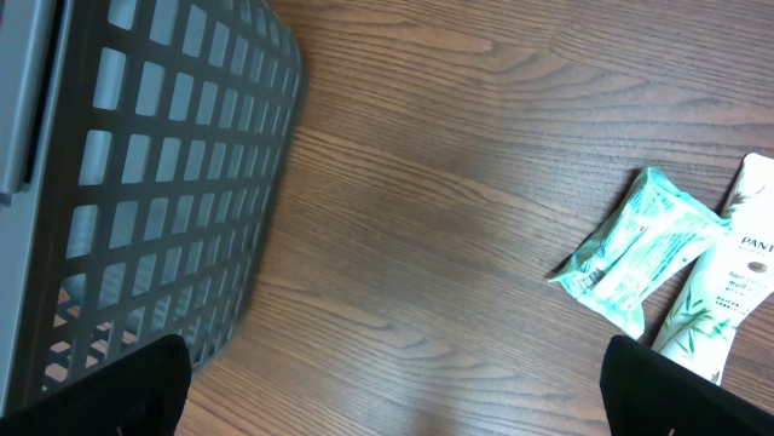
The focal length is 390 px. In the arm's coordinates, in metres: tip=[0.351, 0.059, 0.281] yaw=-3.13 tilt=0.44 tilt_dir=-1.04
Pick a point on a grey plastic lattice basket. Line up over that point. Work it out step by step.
Grey plastic lattice basket: at (167, 96)
Going straight down, the gripper lands at: (455, 231)
Offset right in the image ≈ -0.140 m
Offset up in the image ≈ 0.088 m
Image right, in the arm's axes = (cos(yaw), sin(yaw)) = (cos(-3.13), sin(-3.13)) = (-1.000, -0.012)
Image up, in the arm's axes = (-sin(yaw), cos(yaw)) = (0.012, -1.000)
Move = offset right × image right + offset up × image up = -0.140 × (-1.000, -0.012) + 0.088 × (0.012, -1.000) = (0.141, -0.086) m
Target = tip + move = (0.351, 0.059) + (0.141, -0.086) = (0.492, -0.027) m
Distance to move = √(0.141² + (-0.086)²) = 0.165 m
Already lined up (within 0.02 m)? 0.165 ≥ 0.02, so no
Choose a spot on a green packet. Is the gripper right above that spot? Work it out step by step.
Green packet: at (662, 228)
Going straight down, the gripper lands at: (455, 231)
Offset right in the image ≈ 0.165 m
Offset up in the image ≈ 0.012 m
Image right, in the arm's axes = (cos(yaw), sin(yaw)) = (cos(-3.13), sin(-3.13)) = (-1.000, -0.012)
Image up, in the arm's axes = (-sin(yaw), cos(yaw)) = (0.012, -1.000)
Move = offset right × image right + offset up × image up = 0.165 × (-1.000, -0.012) + 0.012 × (0.012, -1.000) = (-0.165, -0.014) m
Target = tip + move = (0.351, 0.059) + (-0.165, -0.014) = (0.186, 0.045) m
Distance to move = √((-0.165)² + (-0.014)²) = 0.166 m
Lined up (within 0.02 m)? 0.166 ≥ 0.02, so no
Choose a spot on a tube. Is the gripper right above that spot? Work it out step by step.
Tube: at (729, 285)
Going straight down, the gripper lands at: (455, 231)
Offset right in the image ≈ 0.221 m
Offset up in the image ≈ -0.034 m
Image right, in the arm's axes = (cos(yaw), sin(yaw)) = (cos(-3.13), sin(-3.13)) = (-1.000, -0.012)
Image up, in the arm's axes = (-sin(yaw), cos(yaw)) = (0.012, -1.000)
Move = offset right × image right + offset up × image up = 0.221 × (-1.000, -0.012) + (-0.034) × (0.012, -1.000) = (-0.221, 0.031) m
Target = tip + move = (0.351, 0.059) + (-0.221, 0.031) = (0.130, 0.090) m
Distance to move = √((-0.221)² + 0.031²) = 0.223 m
Lined up (within 0.02 m)? 0.223 ≥ 0.02, so no
